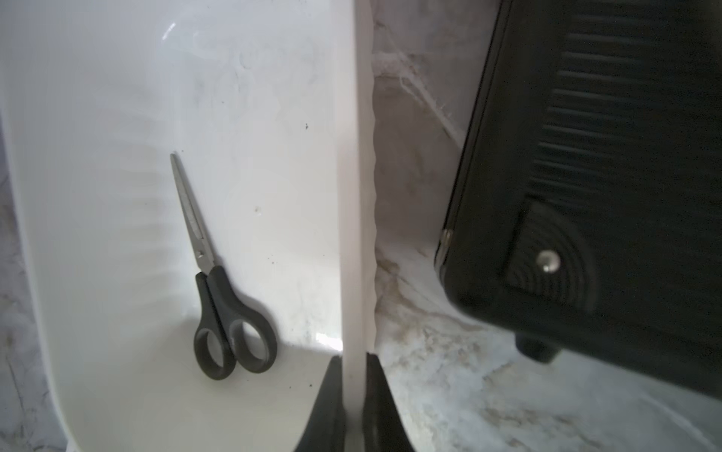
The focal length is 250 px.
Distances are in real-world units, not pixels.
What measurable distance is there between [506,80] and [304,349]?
0.504 ft

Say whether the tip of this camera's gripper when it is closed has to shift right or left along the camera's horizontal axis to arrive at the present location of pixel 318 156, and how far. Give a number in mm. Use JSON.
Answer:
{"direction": "left", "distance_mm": 20}

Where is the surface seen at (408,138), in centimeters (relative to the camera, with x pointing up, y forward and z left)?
(4.6, 14.5, -3.0)

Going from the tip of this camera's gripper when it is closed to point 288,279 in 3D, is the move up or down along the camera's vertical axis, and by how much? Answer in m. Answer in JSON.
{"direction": "up", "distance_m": 0.021}

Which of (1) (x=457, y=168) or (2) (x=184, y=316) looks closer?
(1) (x=457, y=168)

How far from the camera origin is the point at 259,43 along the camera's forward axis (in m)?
0.129

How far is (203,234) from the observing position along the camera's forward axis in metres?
0.156

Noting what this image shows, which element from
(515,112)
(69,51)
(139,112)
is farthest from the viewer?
(139,112)

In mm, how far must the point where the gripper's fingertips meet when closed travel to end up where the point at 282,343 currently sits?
75

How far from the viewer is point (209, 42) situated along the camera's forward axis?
5.34 inches

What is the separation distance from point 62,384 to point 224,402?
0.070m

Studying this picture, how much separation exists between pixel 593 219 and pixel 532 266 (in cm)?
2.1

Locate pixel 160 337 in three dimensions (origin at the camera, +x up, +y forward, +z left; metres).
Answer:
(-0.061, 0.148, 0.114)

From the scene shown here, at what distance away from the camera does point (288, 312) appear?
0.491 ft

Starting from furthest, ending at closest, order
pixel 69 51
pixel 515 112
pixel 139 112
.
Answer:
1. pixel 139 112
2. pixel 69 51
3. pixel 515 112

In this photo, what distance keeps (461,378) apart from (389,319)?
0.049m

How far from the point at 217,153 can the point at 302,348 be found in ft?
0.383

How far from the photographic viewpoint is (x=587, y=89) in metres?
0.073

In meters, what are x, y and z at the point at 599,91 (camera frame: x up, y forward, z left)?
(0.036, 0.072, -0.070)

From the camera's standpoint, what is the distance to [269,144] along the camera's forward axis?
0.137 metres

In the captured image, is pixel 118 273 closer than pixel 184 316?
Yes

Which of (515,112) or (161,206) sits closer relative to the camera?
(515,112)

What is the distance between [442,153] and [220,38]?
5.20 inches

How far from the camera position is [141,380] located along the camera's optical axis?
135mm

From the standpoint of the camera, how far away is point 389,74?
0.480 ft

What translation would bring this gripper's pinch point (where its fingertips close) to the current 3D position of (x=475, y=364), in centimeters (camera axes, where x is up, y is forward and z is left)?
(-2.1, 4.5, -6.6)

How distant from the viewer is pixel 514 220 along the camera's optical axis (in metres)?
0.078
